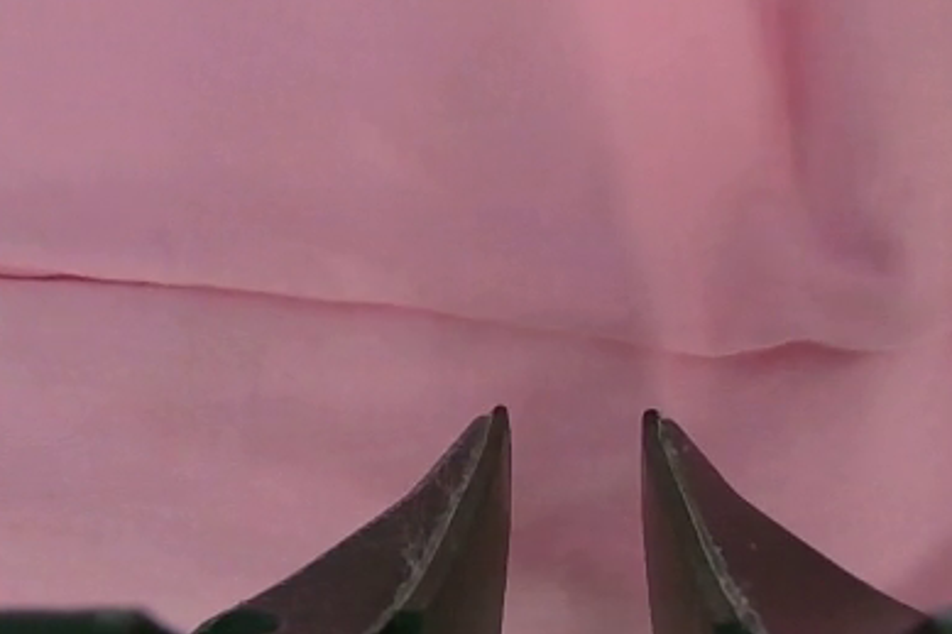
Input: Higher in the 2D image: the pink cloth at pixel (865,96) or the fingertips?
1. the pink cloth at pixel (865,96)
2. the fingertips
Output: 1
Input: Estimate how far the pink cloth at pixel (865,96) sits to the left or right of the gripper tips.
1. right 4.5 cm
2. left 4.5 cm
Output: 1
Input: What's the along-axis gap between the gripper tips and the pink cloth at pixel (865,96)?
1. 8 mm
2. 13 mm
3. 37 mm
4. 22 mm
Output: 3
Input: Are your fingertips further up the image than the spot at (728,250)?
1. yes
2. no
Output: 2
